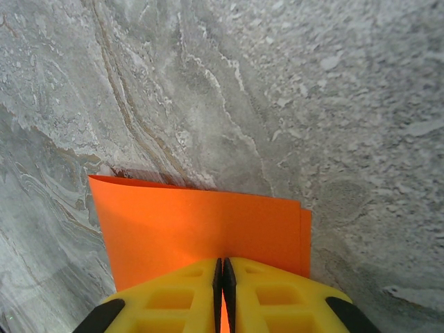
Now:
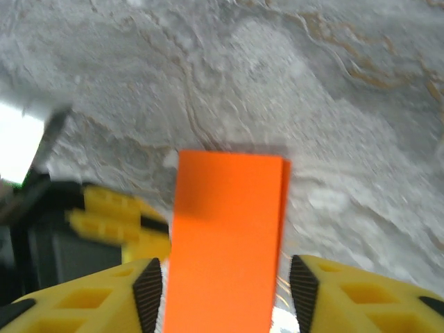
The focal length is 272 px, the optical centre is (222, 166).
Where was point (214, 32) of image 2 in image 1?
out of view
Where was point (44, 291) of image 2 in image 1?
on the gripper
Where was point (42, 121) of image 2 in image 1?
moved
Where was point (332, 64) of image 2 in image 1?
out of view
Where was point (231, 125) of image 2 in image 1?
[207, 129]
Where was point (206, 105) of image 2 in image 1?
[145, 72]
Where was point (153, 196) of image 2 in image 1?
[96, 238]
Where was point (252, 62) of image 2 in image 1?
out of view
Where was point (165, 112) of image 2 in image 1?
[75, 85]
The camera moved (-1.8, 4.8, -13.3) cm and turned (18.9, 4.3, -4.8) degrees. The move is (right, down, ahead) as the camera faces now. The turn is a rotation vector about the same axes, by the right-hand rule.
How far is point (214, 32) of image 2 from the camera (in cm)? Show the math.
In image 1: out of view, so can't triangulate
Depth by eye ≈ 22.8 cm
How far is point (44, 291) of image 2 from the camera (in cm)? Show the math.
In image 1: it moves with the camera, so can't triangulate
Depth by eye ≈ 6.8 cm
